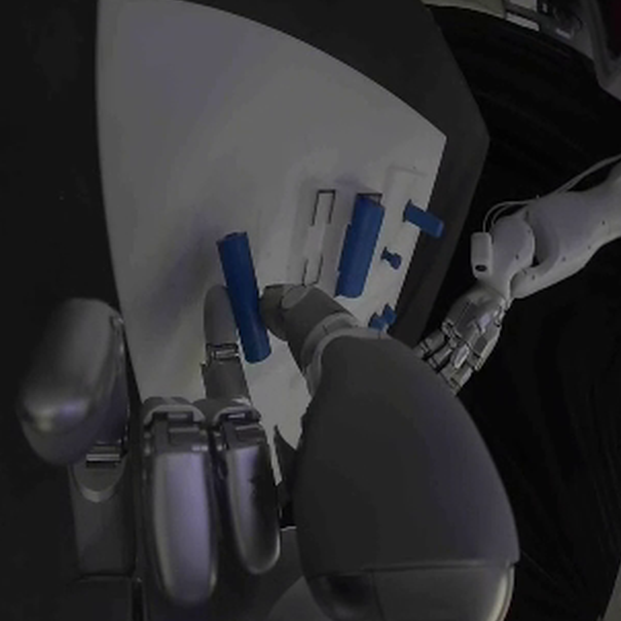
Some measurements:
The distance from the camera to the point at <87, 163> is 3.0 in.
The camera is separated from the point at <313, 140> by 6.3 in.
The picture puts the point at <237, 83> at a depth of 4.3 in.
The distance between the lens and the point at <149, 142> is 3.6 in.
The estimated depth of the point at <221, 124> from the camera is 4.4 in.
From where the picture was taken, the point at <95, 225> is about 3.4 in away.
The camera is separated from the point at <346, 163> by 7.7 in.
